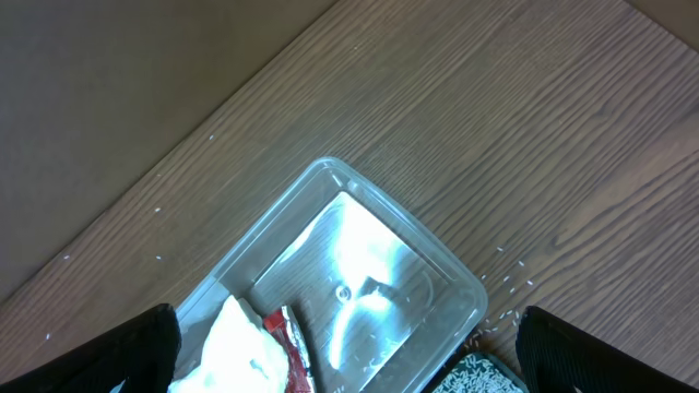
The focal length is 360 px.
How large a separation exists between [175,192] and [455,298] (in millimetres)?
343

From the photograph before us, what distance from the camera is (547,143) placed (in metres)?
0.376

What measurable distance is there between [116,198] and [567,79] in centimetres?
54.0

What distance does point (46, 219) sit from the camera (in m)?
0.376

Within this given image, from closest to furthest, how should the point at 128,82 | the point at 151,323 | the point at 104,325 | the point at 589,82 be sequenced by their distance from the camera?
1. the point at 151,323
2. the point at 128,82
3. the point at 589,82
4. the point at 104,325

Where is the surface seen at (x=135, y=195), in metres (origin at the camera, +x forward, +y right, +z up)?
(0.432, -0.258, -0.001)

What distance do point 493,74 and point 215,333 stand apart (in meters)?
0.405

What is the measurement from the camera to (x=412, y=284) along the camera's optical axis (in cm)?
37.1

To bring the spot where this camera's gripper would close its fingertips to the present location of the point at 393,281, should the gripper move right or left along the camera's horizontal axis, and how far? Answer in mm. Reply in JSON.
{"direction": "right", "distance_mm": 50}

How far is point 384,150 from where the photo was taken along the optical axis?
39.9 cm

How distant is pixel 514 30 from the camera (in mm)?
401

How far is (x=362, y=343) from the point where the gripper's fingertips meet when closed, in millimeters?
299

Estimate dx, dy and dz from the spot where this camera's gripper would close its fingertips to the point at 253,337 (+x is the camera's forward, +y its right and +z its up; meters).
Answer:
(0.251, -0.090, -0.105)

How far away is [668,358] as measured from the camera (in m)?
0.328

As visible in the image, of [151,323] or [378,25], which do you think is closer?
[151,323]

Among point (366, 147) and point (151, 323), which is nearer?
point (151, 323)

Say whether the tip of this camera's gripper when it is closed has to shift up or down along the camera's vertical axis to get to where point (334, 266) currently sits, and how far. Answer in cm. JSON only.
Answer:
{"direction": "down", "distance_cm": 4.3}

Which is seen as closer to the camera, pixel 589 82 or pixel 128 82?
pixel 128 82

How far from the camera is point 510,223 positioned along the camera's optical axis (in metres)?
0.367

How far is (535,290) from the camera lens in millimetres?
353

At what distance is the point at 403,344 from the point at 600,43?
39.0cm

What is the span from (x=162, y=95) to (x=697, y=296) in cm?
55.7

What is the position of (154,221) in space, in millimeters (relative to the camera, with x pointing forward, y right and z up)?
(424, -231, -31)

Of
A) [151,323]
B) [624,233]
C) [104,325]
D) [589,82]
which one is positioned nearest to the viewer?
[151,323]

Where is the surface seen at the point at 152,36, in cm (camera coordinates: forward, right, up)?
(30.1, -16.7, 13.6)

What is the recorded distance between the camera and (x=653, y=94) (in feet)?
1.212

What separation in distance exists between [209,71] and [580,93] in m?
0.401
